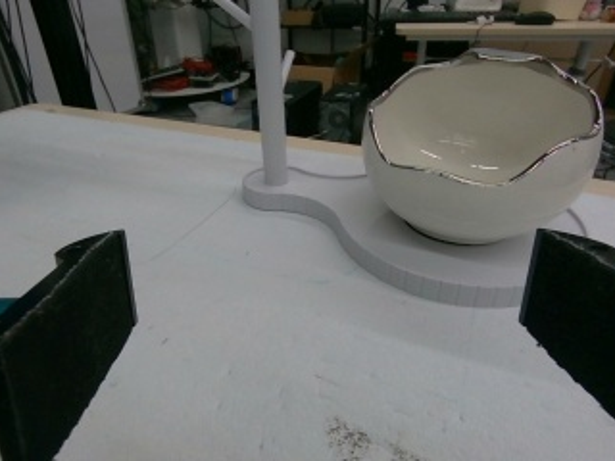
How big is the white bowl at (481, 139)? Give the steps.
True size ≈ 13.3 cm
Edges: (371, 179), (599, 111)
Size in the image = sqrt((599 - 371)^2 + (179 - 111)^2) = 238 px
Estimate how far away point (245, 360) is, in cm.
21.3
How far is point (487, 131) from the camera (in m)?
0.306
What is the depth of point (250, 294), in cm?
25.5
